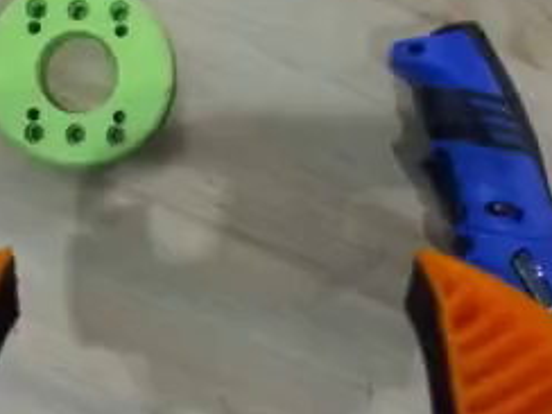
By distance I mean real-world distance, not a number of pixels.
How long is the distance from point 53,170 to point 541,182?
0.746ft

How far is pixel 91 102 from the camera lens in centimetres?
38.5

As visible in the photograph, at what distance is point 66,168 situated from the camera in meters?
0.393

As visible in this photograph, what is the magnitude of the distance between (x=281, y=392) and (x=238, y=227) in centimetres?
8.7

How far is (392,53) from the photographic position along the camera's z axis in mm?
392

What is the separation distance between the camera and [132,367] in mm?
406

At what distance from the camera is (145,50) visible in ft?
1.228

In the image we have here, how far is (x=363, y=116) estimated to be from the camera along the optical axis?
16.34 inches

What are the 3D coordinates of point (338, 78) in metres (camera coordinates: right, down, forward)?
(0.030, -0.063, 0.411)

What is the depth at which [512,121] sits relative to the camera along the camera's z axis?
389 millimetres

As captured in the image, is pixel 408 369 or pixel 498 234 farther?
pixel 408 369

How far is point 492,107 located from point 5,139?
226mm

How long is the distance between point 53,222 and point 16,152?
3.8 centimetres

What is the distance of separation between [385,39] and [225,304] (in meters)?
0.152

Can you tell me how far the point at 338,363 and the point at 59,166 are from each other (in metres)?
0.170

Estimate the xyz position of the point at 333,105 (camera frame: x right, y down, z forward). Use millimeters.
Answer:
(27, -50, 412)

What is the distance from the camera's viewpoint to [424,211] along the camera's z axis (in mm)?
424

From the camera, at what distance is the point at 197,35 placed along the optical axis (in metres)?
0.399

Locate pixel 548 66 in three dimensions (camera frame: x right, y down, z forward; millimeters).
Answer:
(134, -70, 428)
